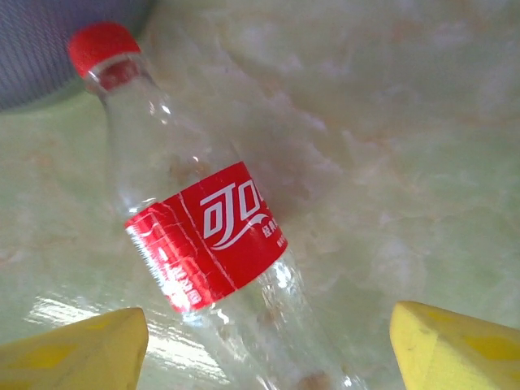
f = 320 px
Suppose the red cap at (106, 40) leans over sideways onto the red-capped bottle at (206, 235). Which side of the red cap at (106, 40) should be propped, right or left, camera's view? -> Right.
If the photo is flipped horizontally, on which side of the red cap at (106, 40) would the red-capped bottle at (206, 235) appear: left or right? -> Left.
